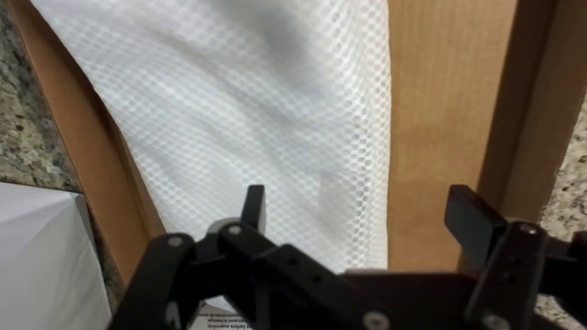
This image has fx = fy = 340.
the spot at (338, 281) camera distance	8.3 cm
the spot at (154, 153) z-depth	24.0 cm
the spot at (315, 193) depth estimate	23.1 cm
